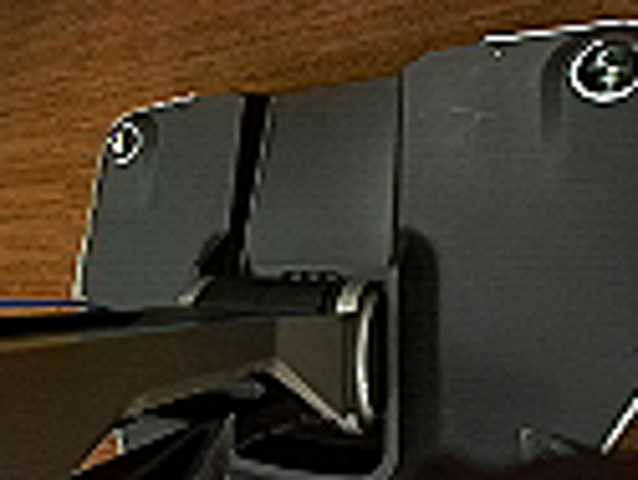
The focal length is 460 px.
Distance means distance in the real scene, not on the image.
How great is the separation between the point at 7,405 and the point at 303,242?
37.0 cm

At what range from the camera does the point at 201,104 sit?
0.570 meters

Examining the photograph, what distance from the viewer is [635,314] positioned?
0.356 meters

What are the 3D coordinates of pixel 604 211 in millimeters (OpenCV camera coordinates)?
(232, -23, 378)

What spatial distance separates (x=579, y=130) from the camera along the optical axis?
15.59 inches

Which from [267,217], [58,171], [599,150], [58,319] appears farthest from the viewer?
[58,171]

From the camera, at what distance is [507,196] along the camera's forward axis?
40.6 cm

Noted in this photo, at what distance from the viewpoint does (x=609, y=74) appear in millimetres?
387

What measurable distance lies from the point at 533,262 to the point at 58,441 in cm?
35.8

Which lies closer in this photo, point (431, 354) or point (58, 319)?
point (58, 319)

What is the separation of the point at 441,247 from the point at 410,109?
144mm

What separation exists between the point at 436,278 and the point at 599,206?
14.2 cm

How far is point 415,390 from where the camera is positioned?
38.6 cm

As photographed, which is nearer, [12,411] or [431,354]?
[12,411]

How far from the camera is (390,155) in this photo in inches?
19.37

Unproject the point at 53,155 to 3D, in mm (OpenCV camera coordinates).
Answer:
(-554, -177, 952)

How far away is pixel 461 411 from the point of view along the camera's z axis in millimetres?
377

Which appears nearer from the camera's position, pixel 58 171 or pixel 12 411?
pixel 12 411

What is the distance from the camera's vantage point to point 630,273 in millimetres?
363

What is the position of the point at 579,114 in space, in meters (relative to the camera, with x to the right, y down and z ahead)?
(0.222, -0.107, 0.398)

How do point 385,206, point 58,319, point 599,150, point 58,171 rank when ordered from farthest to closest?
point 58,171
point 385,206
point 599,150
point 58,319

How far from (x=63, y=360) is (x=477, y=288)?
1.065ft
